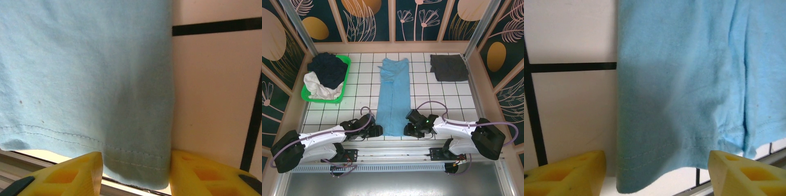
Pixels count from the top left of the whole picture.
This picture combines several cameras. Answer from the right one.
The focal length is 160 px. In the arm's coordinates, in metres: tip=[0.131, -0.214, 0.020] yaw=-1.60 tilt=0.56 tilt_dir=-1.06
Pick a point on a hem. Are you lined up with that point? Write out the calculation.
Hem: at (647, 158)
Going straight down, the gripper lands at: (654, 155)
Gap right in the image ≈ -0.005 m
Gap up in the image ≈ -0.001 m
Image right, in the arm's axes = (cos(yaw), sin(yaw)) = (cos(-1.60), sin(-1.60)) = (-0.029, -1.000)
Image up, in the arm's axes = (-sin(yaw), cos(yaw)) = (1.000, -0.029)
Move = gap right · image right + gap up · image up = -0.005 · (-0.029, -1.000) + (-0.001) · (1.000, -0.029) = (-0.001, 0.005) m
New position = tip + move = (0.131, -0.214) + (-0.001, 0.005) = (0.130, -0.209) m
Length of the move = √((-0.001)² + 0.005²) = 0.005 m
Lined up (within 0.02 m)? 0.005 < 0.02, so yes
